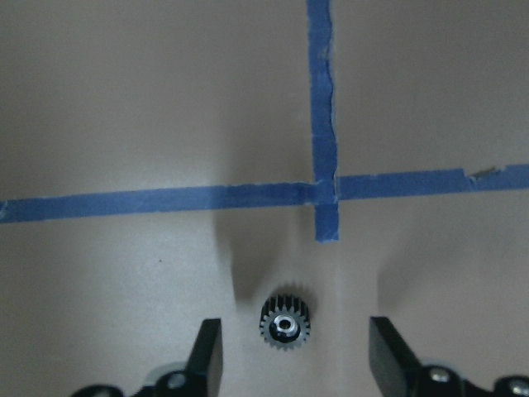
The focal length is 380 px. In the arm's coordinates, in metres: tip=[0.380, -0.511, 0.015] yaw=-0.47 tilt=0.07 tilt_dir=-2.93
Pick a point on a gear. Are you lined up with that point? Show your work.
Gear: at (285, 322)
Where the gripper would land: (294, 331)
Gap right in the picture ~ -0.004 m
Gap up in the picture ~ 0.003 m
Picture right, in the arm's axes = (cos(yaw), sin(yaw)) = (cos(-0.47), sin(-0.47)) = (0.892, -0.453)
Picture up, in the arm's axes = (-sin(yaw), cos(yaw)) = (0.453, 0.892)
Move = gap right * picture right + gap up * picture up = -0.004 * (0.892, -0.453) + 0.003 * (0.453, 0.892) = (-0.002, 0.004) m
Goal = tip + move = (0.380, -0.511) + (-0.002, 0.004) = (0.378, -0.507) m
Distance to move = sqrt((-0.002)**2 + 0.004**2) = 0.004 m
Lined up (within 0.02 m)? 0.004 < 0.02, so yes
